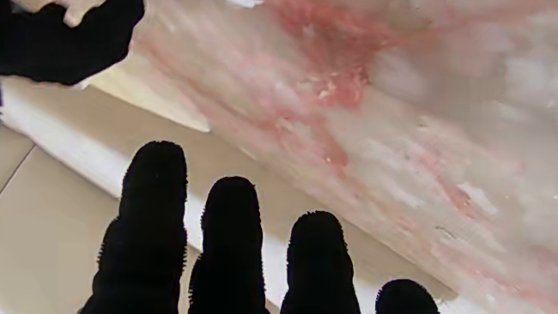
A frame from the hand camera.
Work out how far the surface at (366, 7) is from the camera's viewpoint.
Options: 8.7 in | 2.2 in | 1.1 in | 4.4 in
8.7 in
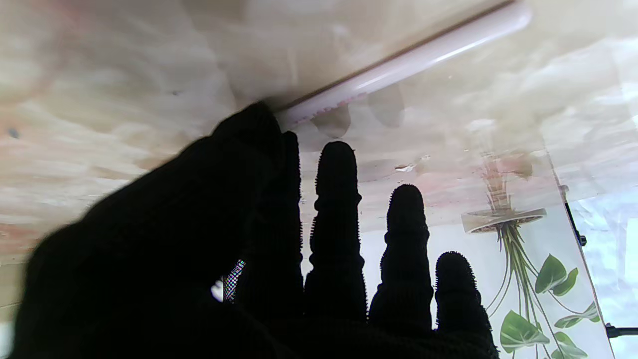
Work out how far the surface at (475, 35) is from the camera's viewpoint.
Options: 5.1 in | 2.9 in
2.9 in
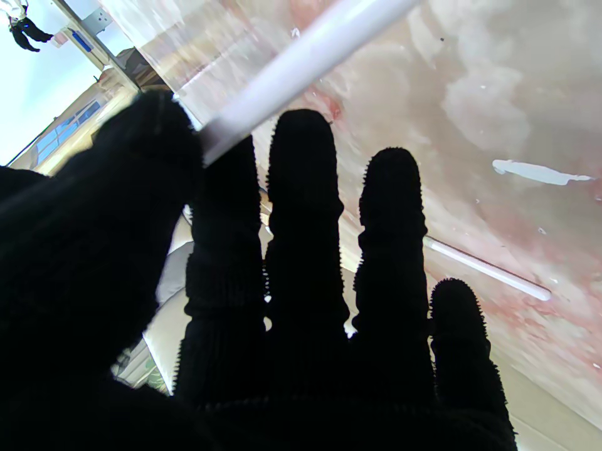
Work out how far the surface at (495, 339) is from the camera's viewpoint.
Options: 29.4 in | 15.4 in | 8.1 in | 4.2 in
15.4 in
